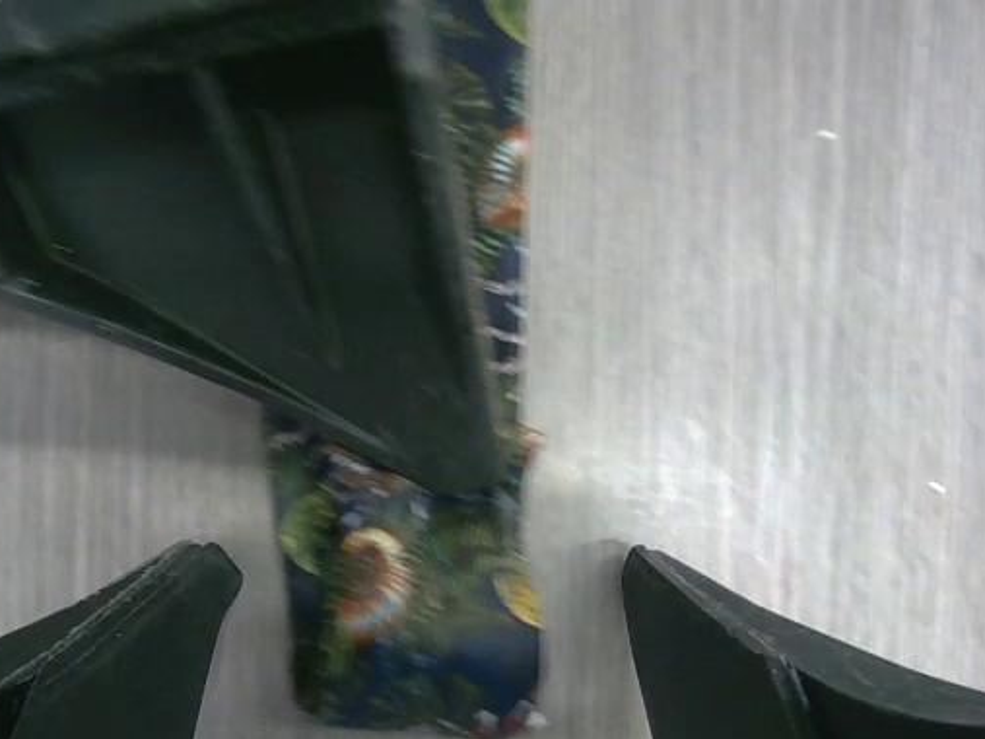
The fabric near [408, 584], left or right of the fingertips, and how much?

Close to 2 mm left.

